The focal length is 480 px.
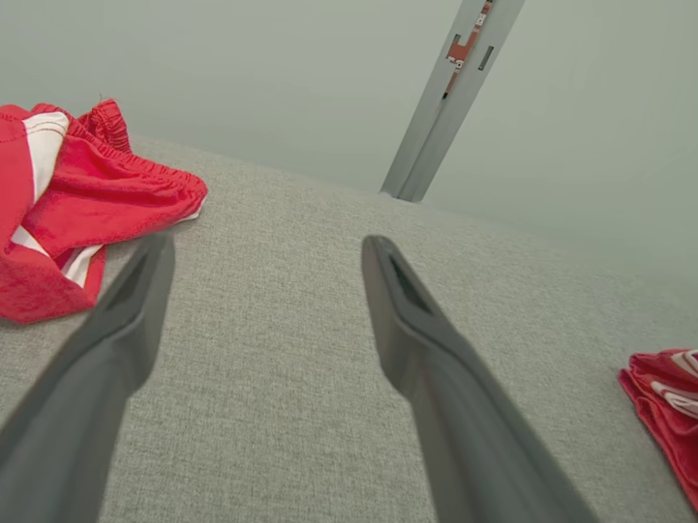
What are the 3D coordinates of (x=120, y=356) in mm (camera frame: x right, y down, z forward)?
(-37, 16, 73)

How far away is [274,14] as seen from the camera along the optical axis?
2.068 feet

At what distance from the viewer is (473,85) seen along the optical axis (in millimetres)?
728

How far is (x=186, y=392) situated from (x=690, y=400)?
0.285 meters

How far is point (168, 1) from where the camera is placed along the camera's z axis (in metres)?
0.602

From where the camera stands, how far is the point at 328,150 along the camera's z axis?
0.758 m

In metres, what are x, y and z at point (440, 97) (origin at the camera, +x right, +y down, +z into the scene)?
(0.136, -0.248, 0.732)

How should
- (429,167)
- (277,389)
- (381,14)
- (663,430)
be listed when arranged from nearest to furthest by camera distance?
1. (277,389)
2. (663,430)
3. (381,14)
4. (429,167)

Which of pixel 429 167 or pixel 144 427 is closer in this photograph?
pixel 144 427

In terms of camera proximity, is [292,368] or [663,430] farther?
[663,430]

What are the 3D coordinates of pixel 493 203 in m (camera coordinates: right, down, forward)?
(0.237, -0.100, 0.850)

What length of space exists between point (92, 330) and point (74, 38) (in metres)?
0.731

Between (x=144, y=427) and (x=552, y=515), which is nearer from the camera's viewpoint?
(x=552, y=515)

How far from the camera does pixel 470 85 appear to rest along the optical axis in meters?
0.727

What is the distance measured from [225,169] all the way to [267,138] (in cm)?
34.1

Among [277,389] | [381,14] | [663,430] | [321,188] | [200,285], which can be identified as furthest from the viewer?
[381,14]

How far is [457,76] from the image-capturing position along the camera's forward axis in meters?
0.718

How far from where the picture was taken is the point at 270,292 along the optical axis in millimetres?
289

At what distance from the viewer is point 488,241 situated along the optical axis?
0.467 meters

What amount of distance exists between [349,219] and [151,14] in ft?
1.528

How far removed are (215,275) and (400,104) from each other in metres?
0.533

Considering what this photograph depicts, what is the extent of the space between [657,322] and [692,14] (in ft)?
1.677

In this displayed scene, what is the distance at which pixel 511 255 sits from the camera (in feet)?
1.496
